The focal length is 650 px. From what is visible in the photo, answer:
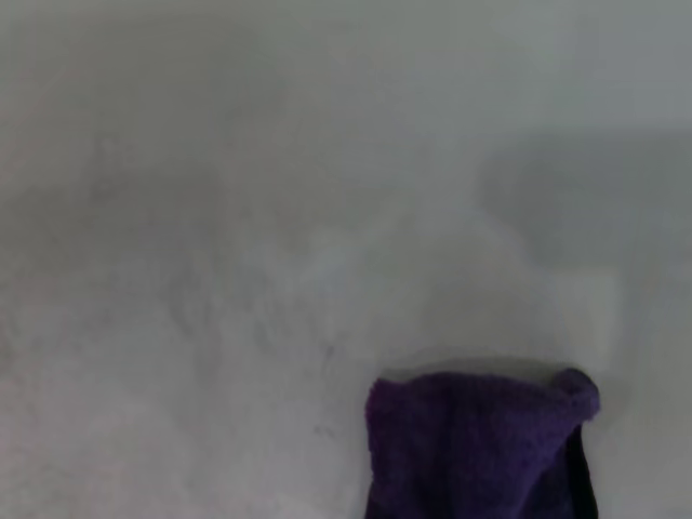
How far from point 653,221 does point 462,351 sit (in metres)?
0.092

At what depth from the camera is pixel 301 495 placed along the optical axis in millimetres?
255

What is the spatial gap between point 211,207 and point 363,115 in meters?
0.071

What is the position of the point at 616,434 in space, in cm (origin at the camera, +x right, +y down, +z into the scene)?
(10.5, 6.9, 26.3)

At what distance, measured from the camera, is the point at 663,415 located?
10.35 inches

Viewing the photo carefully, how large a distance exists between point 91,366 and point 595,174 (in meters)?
0.211

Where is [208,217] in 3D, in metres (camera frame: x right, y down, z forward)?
(-0.057, -0.017, 0.259)

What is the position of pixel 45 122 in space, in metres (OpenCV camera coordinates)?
(-0.116, -0.052, 0.249)

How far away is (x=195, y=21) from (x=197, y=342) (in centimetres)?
12.3

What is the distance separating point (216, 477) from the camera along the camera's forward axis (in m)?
0.255

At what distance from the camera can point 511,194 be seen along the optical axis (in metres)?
0.263

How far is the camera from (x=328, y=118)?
26.0 cm

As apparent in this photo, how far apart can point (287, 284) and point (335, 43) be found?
0.316 feet

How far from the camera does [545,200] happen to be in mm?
262

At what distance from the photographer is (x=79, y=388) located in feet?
0.832

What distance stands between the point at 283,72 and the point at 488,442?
158 mm

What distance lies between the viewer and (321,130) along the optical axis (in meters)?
0.260

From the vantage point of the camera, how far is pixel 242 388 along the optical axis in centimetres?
25.6
